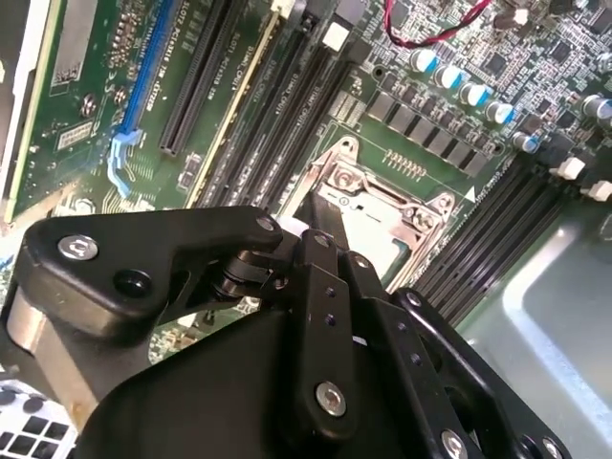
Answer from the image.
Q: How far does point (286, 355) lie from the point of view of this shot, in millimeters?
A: 75
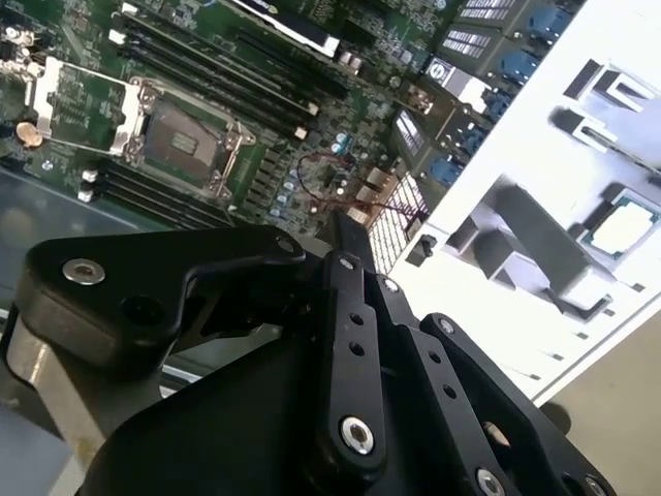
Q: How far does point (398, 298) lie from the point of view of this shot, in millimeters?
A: 118
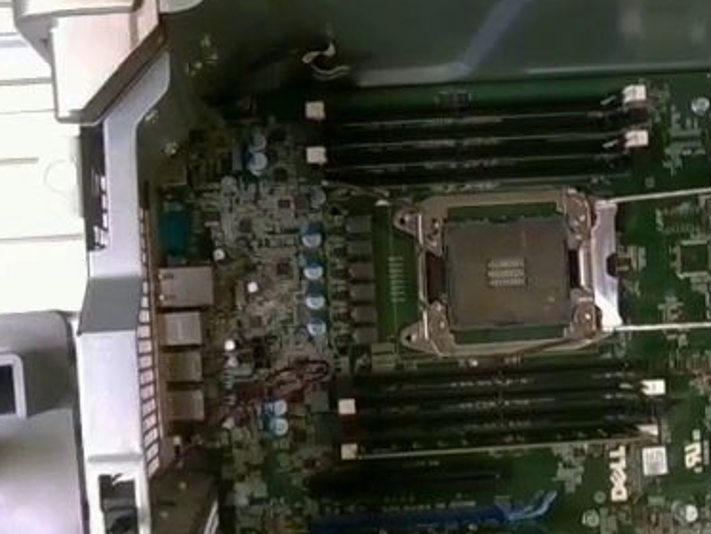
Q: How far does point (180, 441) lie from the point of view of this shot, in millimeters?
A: 324
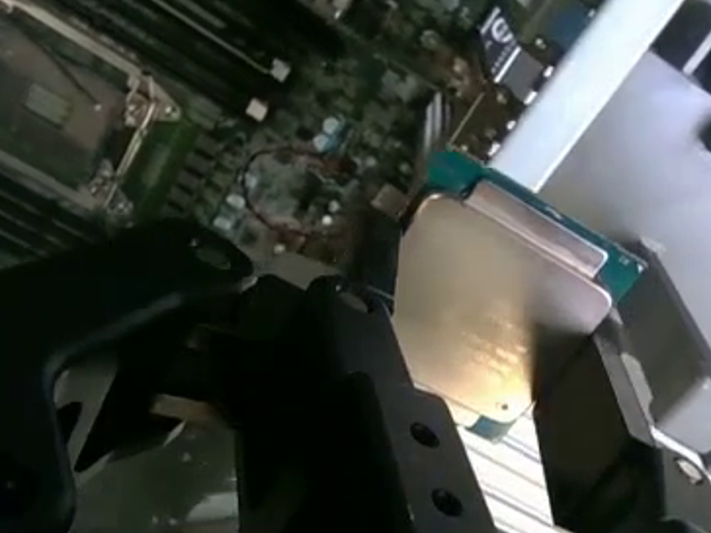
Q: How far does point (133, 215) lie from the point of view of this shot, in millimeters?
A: 398
